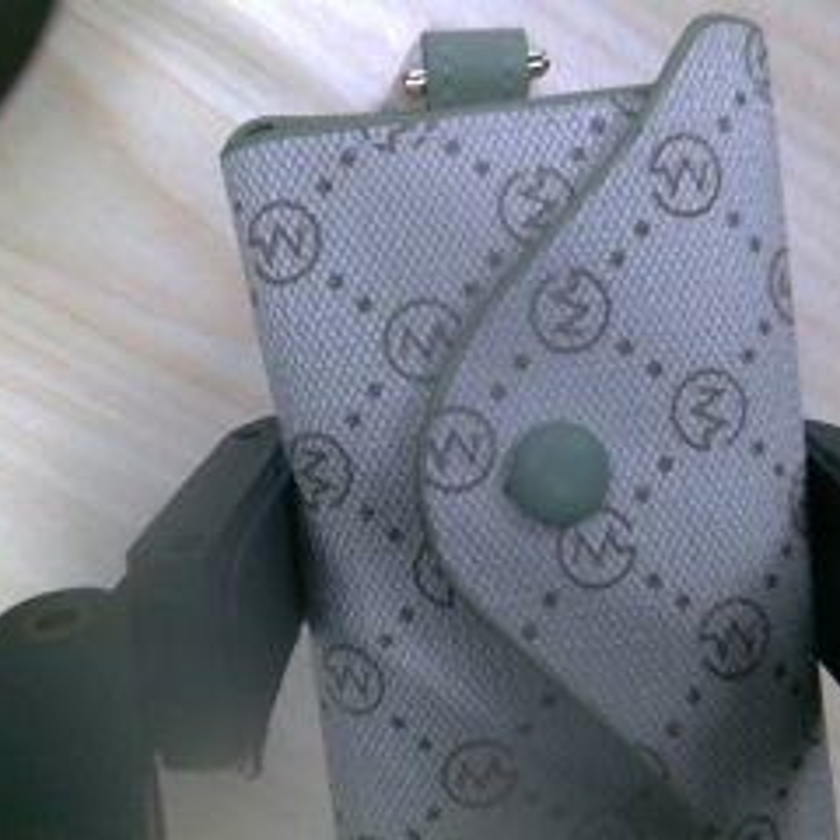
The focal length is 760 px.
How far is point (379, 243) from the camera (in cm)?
7.6
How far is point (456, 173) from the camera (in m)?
0.076
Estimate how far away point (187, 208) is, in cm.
13.7
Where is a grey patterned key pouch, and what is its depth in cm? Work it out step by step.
Pixel: (516, 253)
Opposite edges: (297, 474), (798, 424)
Span in pixels = sqrt((798 - 297)^2 + (474 - 424)^2) = 503 px
Physical span ≈ 5.3 cm
Depth = focal length * physical span / span in pixels = 760 * 5.3 / 503 = 8.0 cm
